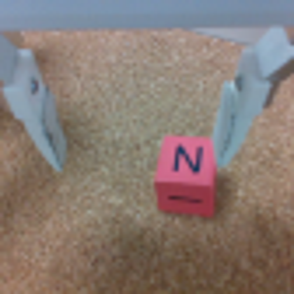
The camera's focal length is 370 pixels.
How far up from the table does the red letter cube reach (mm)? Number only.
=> 33
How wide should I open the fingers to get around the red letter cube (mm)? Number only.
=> 34
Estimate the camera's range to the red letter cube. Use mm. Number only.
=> 210
